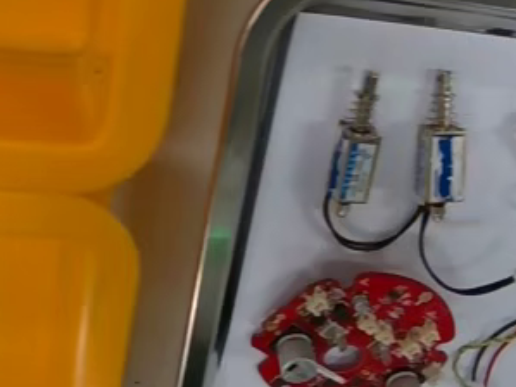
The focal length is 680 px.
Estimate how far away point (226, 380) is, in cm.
31.6
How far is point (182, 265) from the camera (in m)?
0.289
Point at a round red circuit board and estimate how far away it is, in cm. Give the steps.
Position in the image: (370, 330)
Edge pixels: (262, 359), (452, 325)
Span in pixels = √((452 - 262)² + (359 - 325)²) = 193 px
Physical span ≈ 8.9 cm
Distance = focal length × physical span / span in pixels = 680 × 8.9 / 193 = 31.4 cm
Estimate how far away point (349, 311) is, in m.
0.298
